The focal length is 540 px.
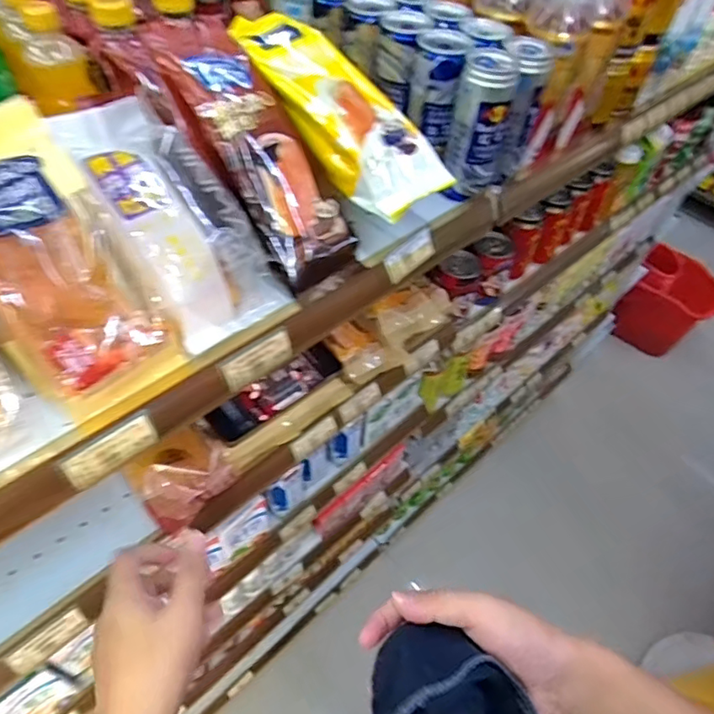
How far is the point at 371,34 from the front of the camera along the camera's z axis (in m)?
0.540

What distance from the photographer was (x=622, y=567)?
194.6cm

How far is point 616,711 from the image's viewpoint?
354mm

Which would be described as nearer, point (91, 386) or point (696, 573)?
point (91, 386)

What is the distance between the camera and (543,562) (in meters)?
2.131

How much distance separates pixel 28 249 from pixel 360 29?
397 mm

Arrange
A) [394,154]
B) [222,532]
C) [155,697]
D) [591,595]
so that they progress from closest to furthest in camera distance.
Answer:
1. [155,697]
2. [394,154]
3. [222,532]
4. [591,595]

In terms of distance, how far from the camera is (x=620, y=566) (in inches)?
76.92

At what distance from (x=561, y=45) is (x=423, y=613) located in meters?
0.508

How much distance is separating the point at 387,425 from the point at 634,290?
1.632m

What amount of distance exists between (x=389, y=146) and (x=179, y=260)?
207 mm

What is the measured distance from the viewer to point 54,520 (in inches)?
20.38

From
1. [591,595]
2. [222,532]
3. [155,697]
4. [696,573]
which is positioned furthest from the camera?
[591,595]

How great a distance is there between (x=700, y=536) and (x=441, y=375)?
142.2 cm

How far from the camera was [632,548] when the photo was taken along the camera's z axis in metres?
1.928

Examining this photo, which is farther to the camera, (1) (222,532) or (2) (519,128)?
(1) (222,532)

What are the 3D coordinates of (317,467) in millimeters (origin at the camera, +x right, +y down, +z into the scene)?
(-55, 154, 759)

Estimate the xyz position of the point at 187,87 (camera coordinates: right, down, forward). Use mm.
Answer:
(-135, -214, 432)

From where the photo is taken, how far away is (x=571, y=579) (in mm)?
2070

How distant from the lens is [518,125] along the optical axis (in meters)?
0.531

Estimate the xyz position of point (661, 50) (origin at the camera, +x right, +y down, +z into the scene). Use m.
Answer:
(0.370, -0.373, 0.661)

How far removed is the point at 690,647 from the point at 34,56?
1.915m
